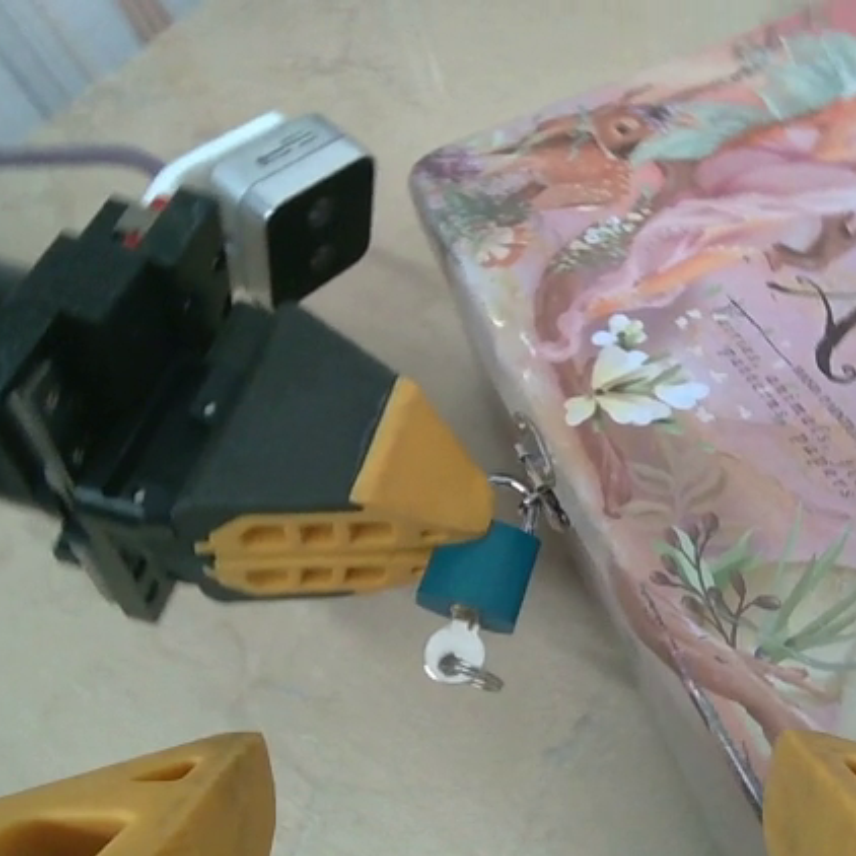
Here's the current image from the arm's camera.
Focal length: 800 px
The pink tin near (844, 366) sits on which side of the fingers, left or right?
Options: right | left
right
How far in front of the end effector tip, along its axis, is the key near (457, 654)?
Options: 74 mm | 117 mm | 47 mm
74 mm
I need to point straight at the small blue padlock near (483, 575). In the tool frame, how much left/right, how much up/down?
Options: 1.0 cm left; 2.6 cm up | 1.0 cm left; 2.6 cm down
1.0 cm left; 2.6 cm down
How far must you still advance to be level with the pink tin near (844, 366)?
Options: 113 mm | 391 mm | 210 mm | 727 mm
113 mm
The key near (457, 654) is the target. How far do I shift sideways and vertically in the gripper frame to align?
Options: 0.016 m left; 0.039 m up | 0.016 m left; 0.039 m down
0.016 m left; 0.039 m down
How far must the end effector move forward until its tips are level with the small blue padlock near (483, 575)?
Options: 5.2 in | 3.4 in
3.4 in
